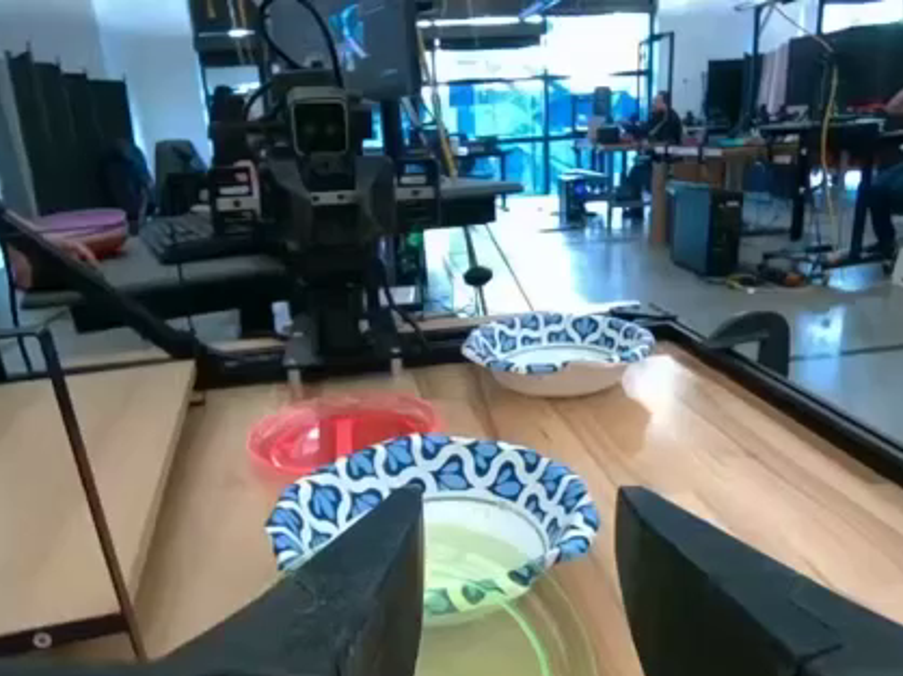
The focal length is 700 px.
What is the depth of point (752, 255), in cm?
472.1
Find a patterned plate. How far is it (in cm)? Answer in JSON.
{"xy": [513, 521], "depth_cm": 43.5}
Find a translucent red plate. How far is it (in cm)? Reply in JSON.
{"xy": [325, 428], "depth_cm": 60.3}
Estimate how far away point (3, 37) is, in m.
4.415
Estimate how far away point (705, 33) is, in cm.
484.0
